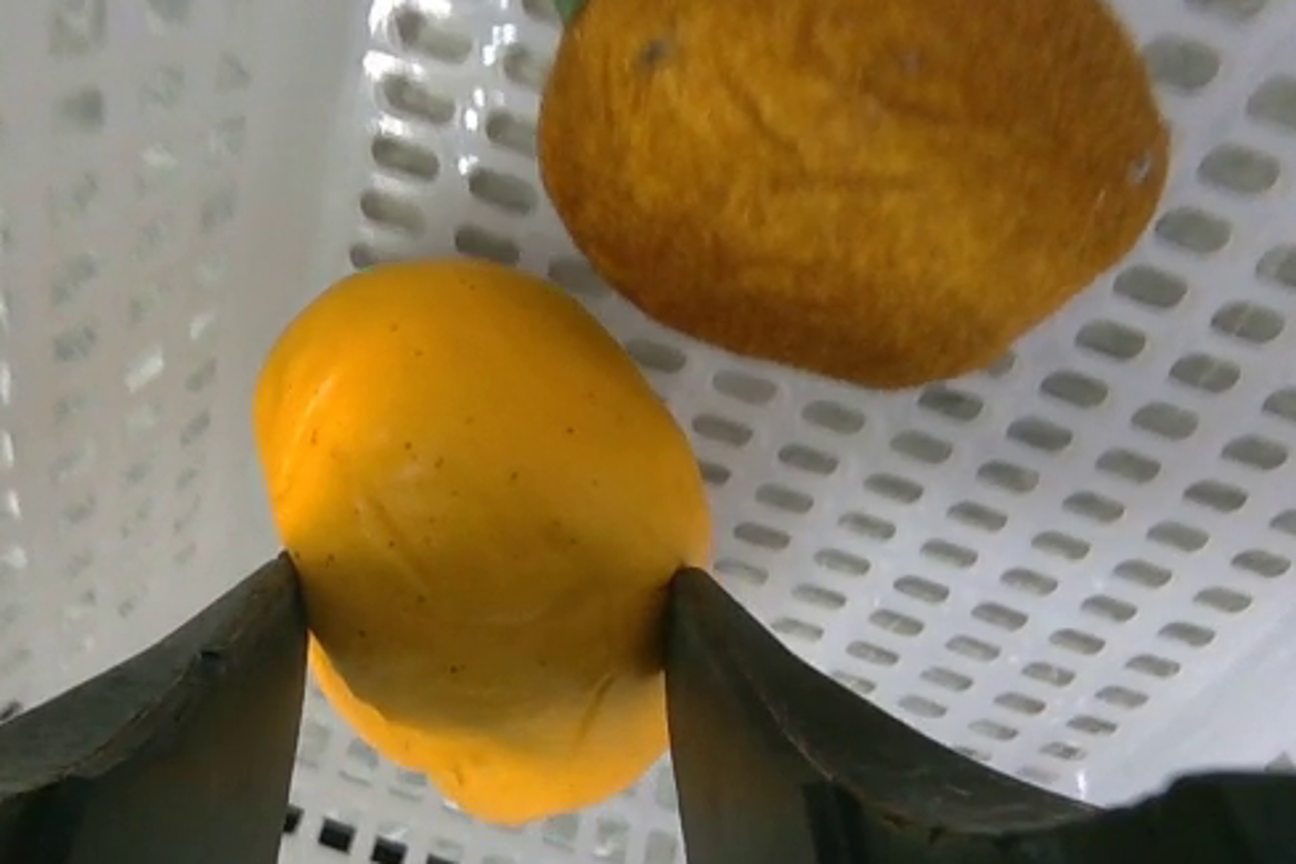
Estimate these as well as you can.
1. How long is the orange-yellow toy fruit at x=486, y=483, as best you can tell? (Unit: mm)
85 millimetres.
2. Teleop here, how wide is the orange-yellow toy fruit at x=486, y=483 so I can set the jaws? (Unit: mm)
55 millimetres.
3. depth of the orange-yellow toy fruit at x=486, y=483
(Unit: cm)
13.1 centimetres.
